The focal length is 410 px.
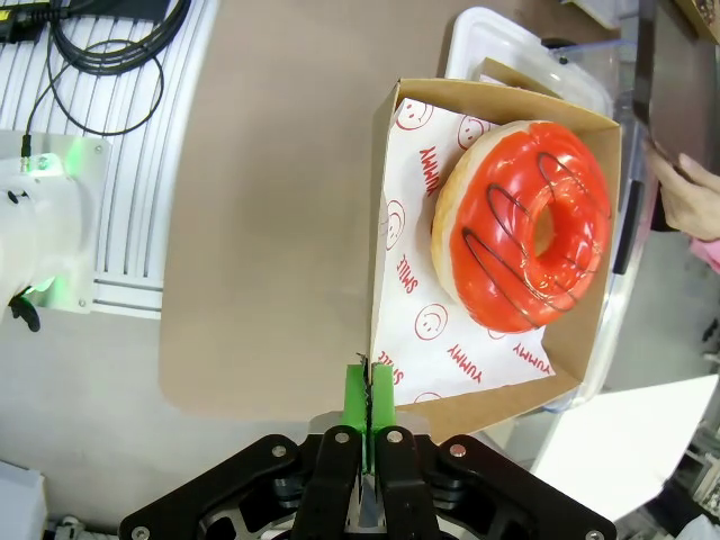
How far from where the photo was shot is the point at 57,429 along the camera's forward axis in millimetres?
1213

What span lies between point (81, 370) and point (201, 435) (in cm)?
53.4

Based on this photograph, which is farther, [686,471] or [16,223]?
[686,471]

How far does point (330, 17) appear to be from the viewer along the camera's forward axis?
0.370 m

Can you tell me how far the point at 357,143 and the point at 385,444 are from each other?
0.372 m

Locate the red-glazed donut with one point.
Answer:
(523,225)

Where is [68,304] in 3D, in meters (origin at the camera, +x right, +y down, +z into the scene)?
(-0.406, 0.035, 0.462)

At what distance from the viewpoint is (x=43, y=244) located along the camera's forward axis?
32.8cm

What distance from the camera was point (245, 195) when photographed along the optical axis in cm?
39.6

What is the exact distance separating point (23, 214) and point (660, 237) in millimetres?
2952

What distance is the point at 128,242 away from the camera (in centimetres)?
49.2

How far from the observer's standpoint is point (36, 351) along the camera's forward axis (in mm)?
1124

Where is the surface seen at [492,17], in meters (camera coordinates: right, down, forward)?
(0.158, -0.314, 0.401)

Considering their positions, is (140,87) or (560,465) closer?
(140,87)

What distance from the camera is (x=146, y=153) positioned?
0.469 metres

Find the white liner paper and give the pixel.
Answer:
[422,326]

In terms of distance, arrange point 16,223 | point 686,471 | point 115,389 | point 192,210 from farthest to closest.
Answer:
point 686,471, point 115,389, point 192,210, point 16,223

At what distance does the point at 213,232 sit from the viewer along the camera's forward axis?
0.395 metres

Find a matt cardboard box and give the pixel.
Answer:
(388, 135)

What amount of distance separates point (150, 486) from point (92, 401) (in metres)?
0.472
